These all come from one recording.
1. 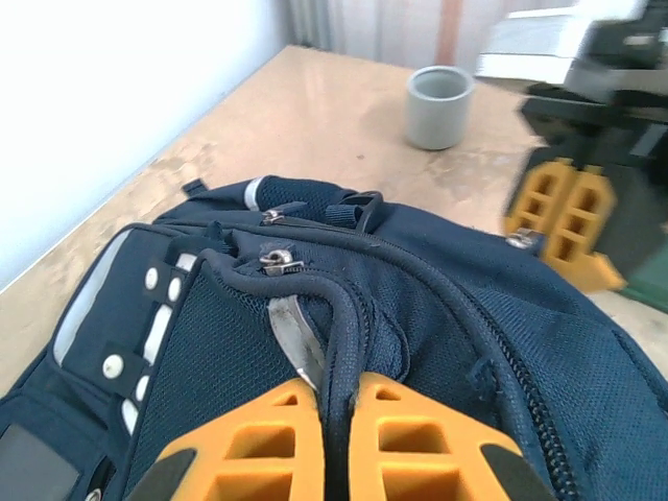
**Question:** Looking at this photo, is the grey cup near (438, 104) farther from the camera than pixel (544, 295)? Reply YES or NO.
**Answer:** YES

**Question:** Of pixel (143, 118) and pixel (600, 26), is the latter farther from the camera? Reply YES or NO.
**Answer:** NO

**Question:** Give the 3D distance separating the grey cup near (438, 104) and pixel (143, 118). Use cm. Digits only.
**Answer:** 40.7

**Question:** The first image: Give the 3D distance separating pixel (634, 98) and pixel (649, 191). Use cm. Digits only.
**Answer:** 3.9

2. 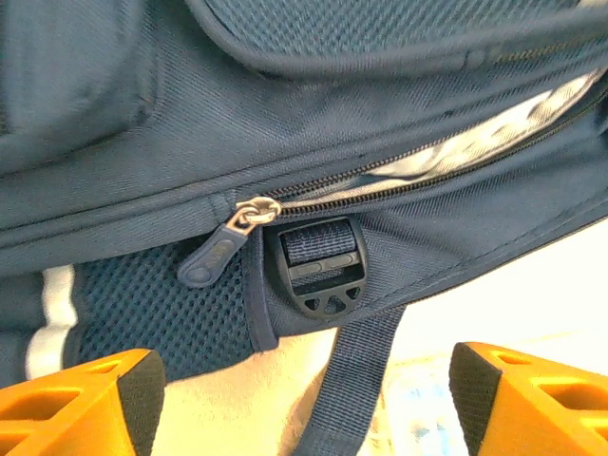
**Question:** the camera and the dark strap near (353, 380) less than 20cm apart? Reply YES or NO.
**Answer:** YES

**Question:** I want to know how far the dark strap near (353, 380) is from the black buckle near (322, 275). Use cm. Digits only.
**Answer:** 5.9

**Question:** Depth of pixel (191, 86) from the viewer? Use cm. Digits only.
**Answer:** 9.8

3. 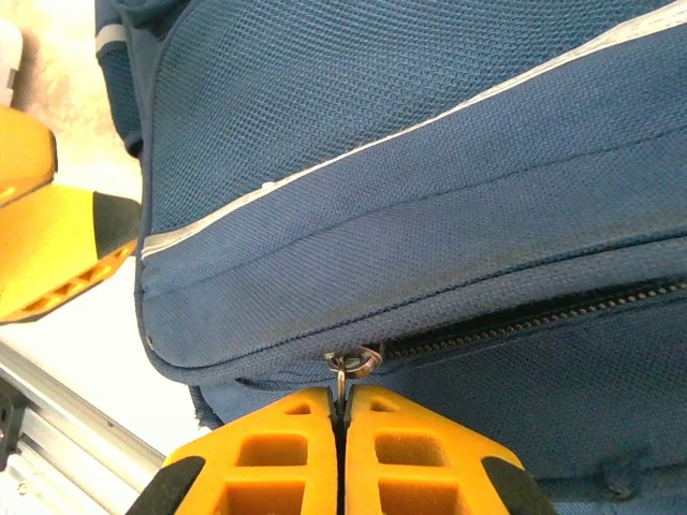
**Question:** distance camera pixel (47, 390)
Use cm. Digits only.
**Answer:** 33.8

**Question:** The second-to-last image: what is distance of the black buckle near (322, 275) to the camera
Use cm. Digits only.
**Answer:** 12.8

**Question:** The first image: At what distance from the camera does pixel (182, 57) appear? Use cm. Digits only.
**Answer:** 59.8

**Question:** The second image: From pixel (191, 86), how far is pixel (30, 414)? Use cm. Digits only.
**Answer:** 8.1

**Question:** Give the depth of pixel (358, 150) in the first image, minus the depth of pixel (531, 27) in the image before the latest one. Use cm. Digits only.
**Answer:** 42.2

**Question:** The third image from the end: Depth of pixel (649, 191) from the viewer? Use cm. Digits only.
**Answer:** 16.9

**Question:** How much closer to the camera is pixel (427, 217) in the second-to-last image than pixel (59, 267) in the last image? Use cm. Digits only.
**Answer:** 2.6

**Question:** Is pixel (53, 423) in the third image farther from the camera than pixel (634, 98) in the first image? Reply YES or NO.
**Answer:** YES

